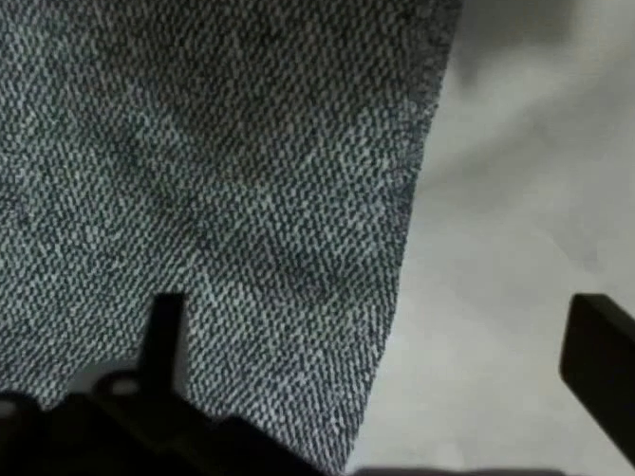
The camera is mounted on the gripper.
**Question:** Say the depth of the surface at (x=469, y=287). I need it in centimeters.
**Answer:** 29.4 cm

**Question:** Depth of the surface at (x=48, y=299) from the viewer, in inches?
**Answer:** 11.0 in

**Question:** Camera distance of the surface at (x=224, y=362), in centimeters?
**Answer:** 28.3 cm

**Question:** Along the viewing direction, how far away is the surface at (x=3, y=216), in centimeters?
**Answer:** 27.0 cm

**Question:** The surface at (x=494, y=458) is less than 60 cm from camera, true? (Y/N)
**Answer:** Y

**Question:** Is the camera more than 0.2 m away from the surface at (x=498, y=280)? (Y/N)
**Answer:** Y

